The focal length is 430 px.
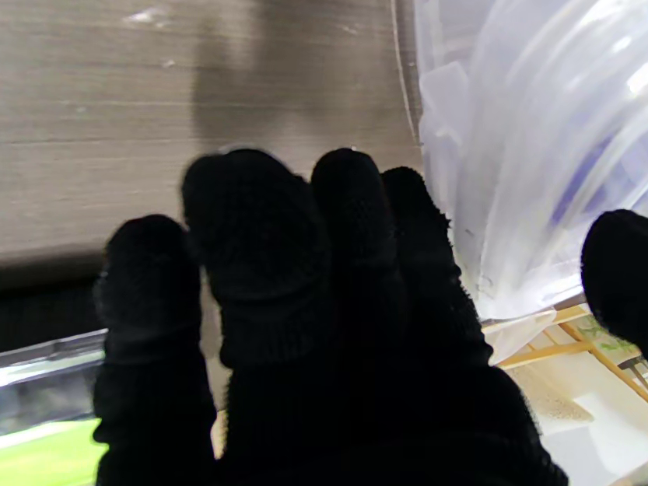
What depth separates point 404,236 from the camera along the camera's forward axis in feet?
0.286

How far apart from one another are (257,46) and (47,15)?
0.156ft

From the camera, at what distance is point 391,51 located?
131 millimetres

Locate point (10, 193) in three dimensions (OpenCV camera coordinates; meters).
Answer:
(-0.095, -0.015, 0.136)

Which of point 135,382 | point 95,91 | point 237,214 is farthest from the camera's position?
point 95,91

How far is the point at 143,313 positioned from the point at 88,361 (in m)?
0.099

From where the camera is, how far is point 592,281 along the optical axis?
7.5 centimetres

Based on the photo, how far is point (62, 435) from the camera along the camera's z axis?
16.6 centimetres

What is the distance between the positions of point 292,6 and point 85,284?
138 millimetres

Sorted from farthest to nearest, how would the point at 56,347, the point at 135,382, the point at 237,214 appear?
the point at 56,347
the point at 135,382
the point at 237,214

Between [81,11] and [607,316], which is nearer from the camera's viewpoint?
[607,316]

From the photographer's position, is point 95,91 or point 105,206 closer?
point 95,91

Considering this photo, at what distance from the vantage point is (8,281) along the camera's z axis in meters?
0.172

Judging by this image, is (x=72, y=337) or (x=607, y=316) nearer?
(x=607, y=316)

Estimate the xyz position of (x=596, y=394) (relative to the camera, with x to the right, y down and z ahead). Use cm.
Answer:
(34.8, 19.4, 52.2)

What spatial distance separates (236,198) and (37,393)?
14.1 centimetres

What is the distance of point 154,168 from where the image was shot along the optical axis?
5.67 inches

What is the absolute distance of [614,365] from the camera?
0.560 metres

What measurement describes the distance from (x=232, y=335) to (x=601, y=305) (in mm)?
64

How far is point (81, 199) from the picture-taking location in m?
0.147

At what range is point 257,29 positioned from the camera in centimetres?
11.3

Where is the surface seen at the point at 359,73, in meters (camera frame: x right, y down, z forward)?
(0.012, -0.055, 0.135)

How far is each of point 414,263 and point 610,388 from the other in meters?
0.599
